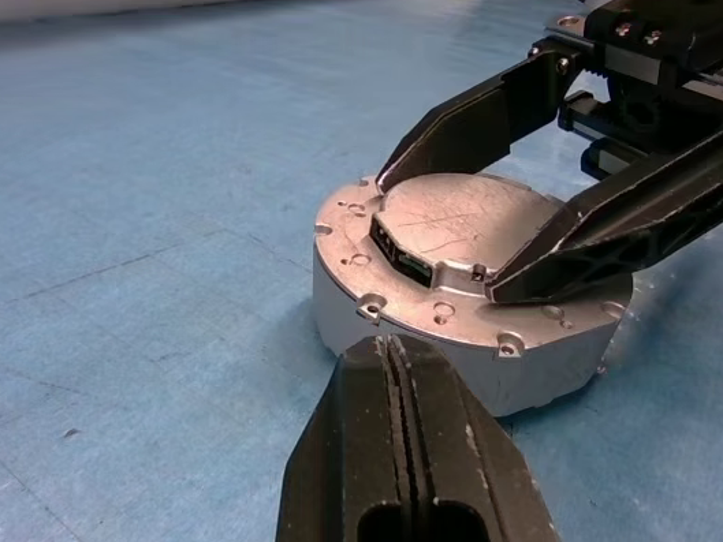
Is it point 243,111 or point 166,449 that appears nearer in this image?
point 166,449

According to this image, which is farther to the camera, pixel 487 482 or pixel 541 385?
pixel 541 385

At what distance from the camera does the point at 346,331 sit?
0.148 m

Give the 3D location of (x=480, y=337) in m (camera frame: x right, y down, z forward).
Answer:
(0.028, 0.016, 0.130)

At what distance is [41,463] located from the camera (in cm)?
12.7

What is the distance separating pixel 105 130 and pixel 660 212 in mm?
284

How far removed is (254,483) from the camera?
0.129 m

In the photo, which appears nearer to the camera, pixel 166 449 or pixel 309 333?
pixel 166 449

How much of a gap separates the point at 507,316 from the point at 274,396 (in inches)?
2.68

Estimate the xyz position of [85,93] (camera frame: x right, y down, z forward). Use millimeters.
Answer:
(-182, -118, 350)

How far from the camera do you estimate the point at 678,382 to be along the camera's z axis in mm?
172

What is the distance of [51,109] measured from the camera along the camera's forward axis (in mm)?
320

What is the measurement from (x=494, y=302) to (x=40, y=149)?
9.84 inches

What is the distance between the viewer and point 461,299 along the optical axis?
0.467 feet

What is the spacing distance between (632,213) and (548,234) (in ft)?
0.066

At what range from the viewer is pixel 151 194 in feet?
0.803

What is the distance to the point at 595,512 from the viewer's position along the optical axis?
131mm
